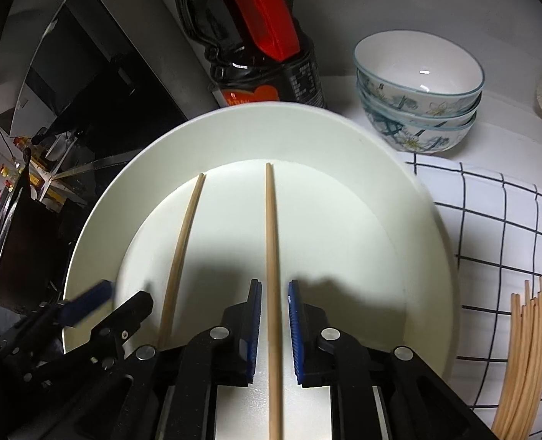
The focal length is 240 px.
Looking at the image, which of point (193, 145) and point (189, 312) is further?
point (193, 145)

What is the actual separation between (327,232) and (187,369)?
0.13 meters

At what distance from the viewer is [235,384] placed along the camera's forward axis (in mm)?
65

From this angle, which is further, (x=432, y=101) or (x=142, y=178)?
(x=142, y=178)

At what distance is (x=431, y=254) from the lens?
9.4 centimetres

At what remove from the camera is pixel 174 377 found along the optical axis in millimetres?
63

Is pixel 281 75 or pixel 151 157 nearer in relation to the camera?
pixel 281 75

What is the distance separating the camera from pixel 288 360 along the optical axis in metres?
0.13

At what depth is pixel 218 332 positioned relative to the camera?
0.08 m

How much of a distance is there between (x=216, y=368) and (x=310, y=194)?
5.65 inches

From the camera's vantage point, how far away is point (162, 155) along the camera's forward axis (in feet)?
0.67

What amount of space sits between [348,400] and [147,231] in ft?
0.76

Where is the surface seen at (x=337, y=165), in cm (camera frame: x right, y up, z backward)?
(4.7, 4.0, -16.3)

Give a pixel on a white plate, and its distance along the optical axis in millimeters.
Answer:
(407, 211), 111 millimeters

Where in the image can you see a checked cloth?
(503, 222)

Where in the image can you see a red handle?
(274, 22)

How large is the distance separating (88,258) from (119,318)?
11.5 cm

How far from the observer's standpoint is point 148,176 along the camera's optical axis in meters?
0.21

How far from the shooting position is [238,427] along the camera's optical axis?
11.4cm

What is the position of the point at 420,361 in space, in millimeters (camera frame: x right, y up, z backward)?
(51, -47, -57)
